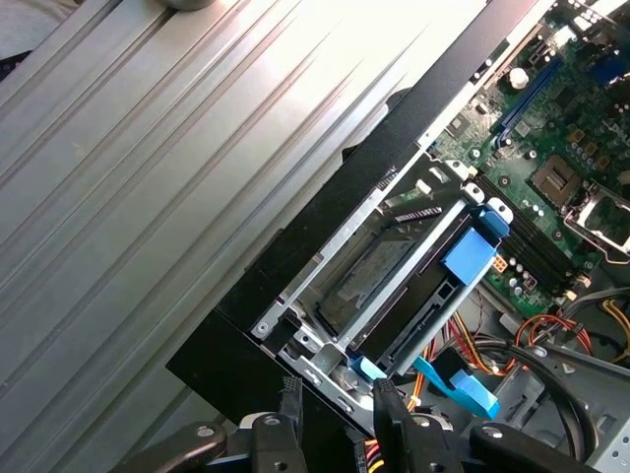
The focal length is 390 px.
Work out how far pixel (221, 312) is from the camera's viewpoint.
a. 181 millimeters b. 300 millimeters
a. 181 millimeters

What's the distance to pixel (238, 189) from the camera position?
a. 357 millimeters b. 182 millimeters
a. 357 millimeters

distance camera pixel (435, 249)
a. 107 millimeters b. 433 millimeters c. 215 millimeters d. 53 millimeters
c. 215 millimeters

